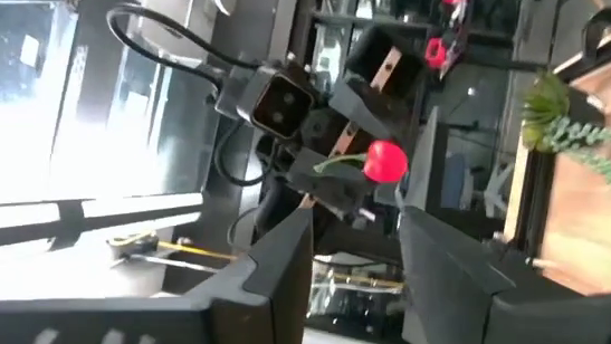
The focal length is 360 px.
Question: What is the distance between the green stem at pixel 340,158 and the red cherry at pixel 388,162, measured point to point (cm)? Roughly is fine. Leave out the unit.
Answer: 7

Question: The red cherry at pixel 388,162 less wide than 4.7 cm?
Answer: Yep.

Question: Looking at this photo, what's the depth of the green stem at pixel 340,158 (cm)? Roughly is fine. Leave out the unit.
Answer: 27

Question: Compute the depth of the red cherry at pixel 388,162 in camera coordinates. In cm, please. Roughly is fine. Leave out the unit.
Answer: 21

